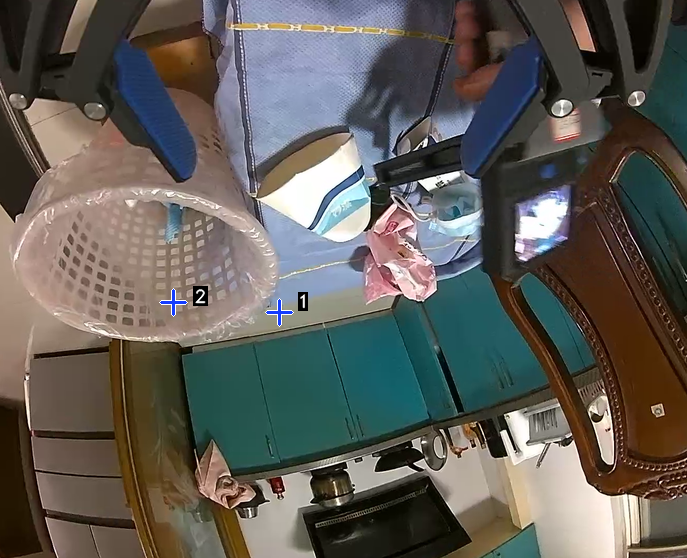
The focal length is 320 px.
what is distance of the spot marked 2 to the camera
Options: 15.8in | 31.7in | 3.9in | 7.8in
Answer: 15.8in
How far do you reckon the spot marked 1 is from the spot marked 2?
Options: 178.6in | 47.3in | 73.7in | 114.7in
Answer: 47.3in
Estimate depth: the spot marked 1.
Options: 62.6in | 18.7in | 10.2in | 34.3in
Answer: 62.6in
